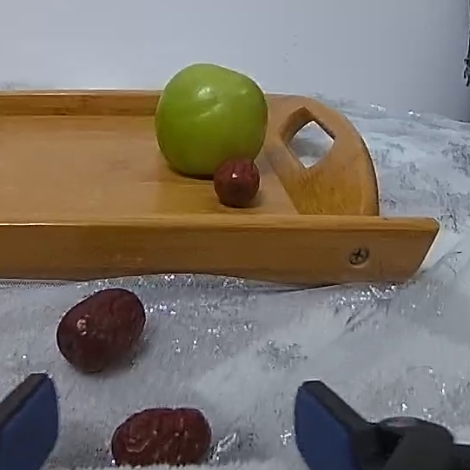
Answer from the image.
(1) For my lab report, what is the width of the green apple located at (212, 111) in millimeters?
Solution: 57 millimeters.
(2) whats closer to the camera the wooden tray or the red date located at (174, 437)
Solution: The red date.
